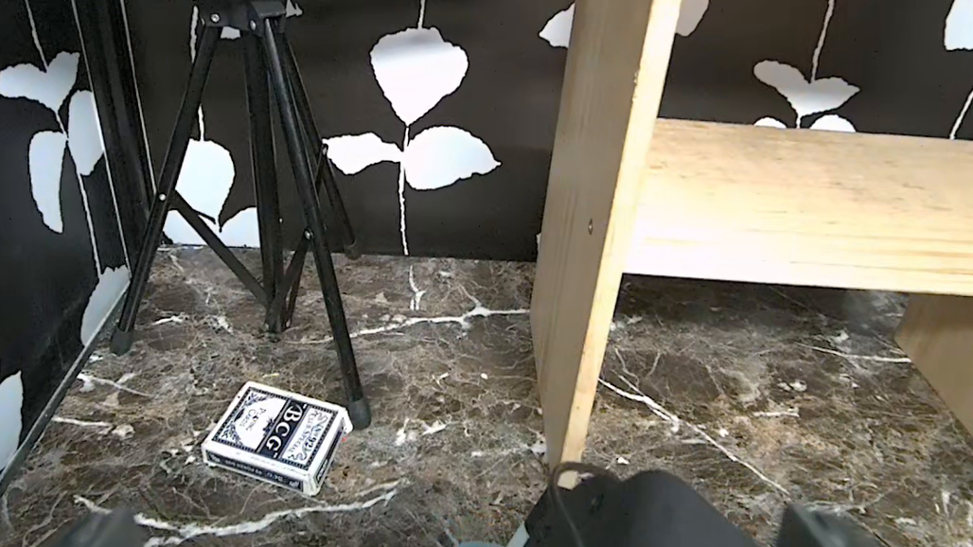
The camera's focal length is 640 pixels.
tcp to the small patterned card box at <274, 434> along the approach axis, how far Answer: 29.3 cm.
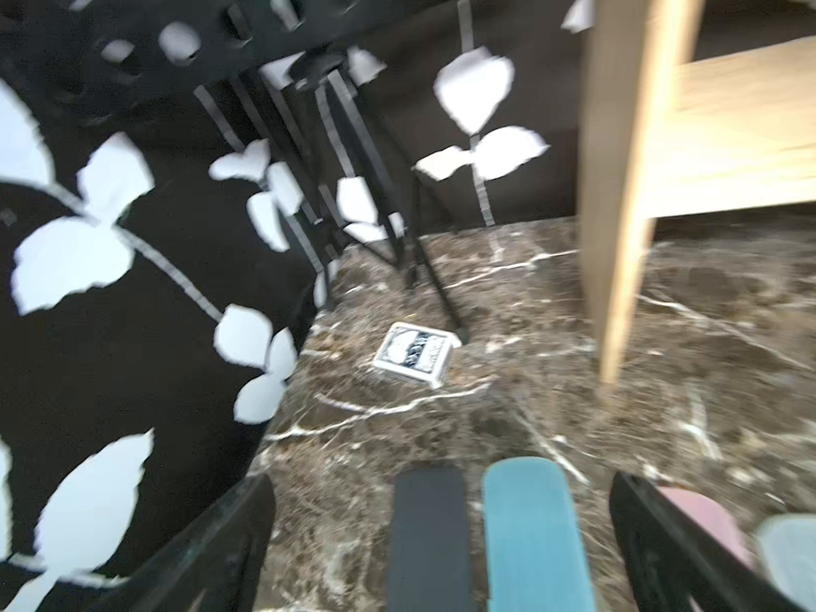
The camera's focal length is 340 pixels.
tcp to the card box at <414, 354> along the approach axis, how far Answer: 29.1 cm.
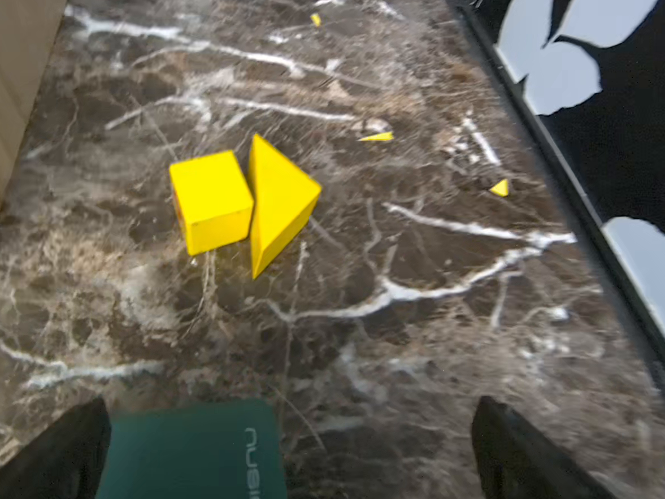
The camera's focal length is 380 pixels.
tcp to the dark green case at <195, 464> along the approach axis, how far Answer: 0.7 cm.
